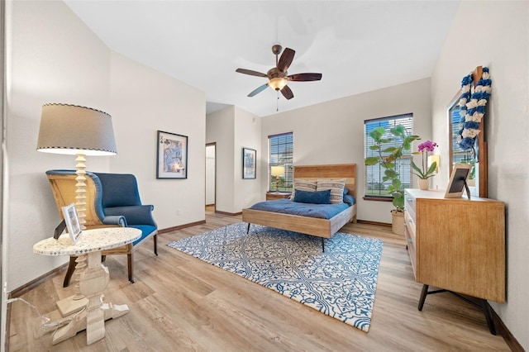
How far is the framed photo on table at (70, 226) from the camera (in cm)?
129.0
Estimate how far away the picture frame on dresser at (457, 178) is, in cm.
149.3
